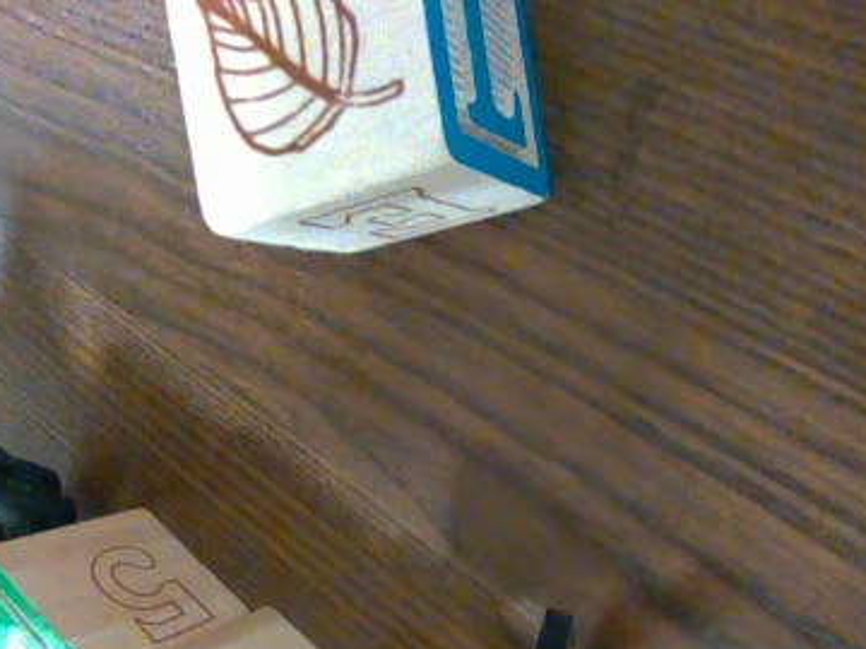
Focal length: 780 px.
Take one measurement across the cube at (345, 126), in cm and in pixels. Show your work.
Real size: about 4.1 cm
Endpoints: (188, 126), (540, 126)
Size in pixels = 540 - 188 = 352 px
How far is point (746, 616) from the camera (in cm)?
9.7
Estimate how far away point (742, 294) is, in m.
0.093
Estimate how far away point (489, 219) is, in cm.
10.6
